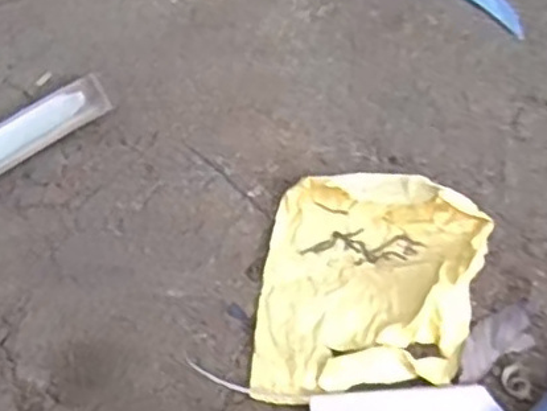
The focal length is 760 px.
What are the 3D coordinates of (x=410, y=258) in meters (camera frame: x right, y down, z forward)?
(0.100, 0.039, 0.554)

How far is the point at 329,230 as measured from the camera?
0.57 meters

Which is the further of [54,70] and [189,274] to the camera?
[54,70]

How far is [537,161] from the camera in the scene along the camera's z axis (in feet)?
1.89

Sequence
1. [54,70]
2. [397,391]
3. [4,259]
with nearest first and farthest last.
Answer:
1. [397,391]
2. [4,259]
3. [54,70]

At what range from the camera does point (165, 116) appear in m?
0.61

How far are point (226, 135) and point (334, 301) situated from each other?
6.33 inches

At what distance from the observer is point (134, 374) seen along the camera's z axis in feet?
1.75

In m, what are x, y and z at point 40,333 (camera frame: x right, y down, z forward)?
(-0.165, 0.091, 0.548)

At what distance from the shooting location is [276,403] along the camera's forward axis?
1.694 feet

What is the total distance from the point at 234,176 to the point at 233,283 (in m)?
0.09

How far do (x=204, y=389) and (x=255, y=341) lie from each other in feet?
0.16

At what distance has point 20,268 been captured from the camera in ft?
1.86

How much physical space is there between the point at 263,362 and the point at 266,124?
188mm

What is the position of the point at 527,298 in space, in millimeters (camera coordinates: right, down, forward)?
(183, 66, 538)

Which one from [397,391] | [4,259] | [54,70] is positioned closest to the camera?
[397,391]

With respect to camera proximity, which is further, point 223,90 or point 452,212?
point 223,90

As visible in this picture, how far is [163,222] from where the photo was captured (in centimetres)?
57.5

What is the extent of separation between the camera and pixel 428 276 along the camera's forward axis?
1.775 ft

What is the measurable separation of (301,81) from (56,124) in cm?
19.4

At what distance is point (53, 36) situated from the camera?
0.65 metres

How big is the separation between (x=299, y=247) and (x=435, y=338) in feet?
0.39
